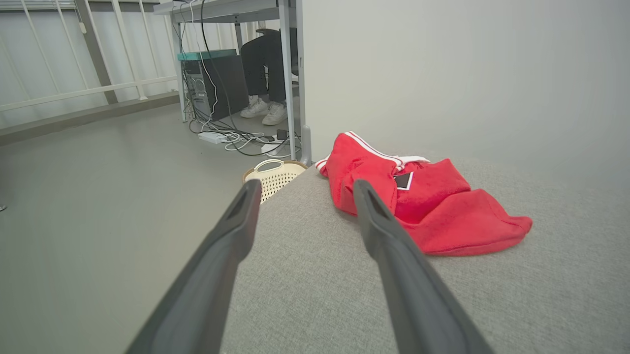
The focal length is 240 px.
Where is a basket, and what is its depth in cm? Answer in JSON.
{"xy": [274, 177], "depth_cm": 90.7}
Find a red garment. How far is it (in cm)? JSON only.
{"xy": [458, 224], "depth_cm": 25.3}
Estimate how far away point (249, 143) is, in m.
1.515
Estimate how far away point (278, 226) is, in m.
0.306
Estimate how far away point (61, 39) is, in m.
1.791
